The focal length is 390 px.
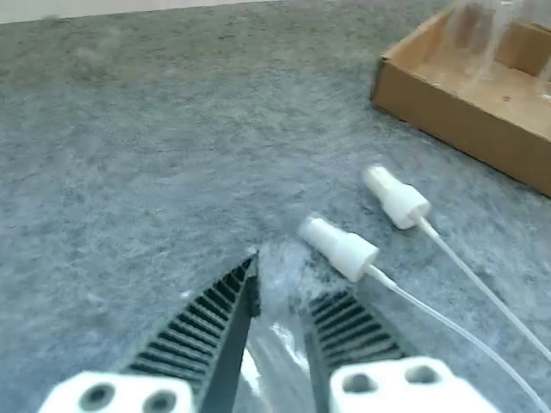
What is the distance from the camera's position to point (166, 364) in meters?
0.085

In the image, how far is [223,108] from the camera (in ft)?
0.996

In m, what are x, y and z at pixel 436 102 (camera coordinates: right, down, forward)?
(0.114, -0.072, 0.275)

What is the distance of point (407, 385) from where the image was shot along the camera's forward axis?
7.3 cm

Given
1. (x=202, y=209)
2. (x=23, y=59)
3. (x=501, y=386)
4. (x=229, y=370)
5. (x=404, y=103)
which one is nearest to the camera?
(x=229, y=370)

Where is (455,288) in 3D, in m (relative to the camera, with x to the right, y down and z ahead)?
(0.100, 0.046, 0.215)

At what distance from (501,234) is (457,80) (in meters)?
0.166

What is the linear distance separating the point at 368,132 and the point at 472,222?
0.320 feet

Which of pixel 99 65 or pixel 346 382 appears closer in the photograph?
pixel 346 382

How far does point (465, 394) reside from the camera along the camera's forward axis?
70mm

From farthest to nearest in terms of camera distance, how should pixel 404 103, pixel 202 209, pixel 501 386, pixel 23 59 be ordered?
pixel 23 59
pixel 404 103
pixel 202 209
pixel 501 386

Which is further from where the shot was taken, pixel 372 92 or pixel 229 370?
pixel 372 92

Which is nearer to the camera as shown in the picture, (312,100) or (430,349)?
(430,349)

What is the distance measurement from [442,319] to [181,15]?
14.15 inches

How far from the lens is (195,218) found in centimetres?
23.6

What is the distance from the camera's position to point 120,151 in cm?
26.7

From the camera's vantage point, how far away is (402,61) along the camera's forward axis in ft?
1.012

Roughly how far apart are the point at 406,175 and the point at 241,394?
17.7 cm

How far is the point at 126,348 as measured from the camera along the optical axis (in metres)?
0.186

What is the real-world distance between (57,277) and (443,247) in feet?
0.703

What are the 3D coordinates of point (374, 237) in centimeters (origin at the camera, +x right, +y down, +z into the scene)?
(6.0, 2.0, 23.4)

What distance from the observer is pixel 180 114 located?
296 mm

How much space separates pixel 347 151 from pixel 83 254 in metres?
0.182
